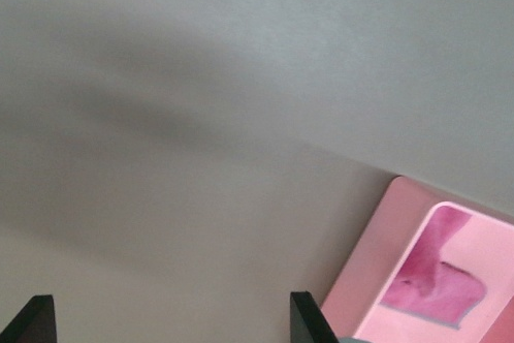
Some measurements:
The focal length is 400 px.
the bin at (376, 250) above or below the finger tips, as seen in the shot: above
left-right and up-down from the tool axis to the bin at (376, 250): right by 21 centimeters and down by 8 centimeters
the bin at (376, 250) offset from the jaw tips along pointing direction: 27 centimeters
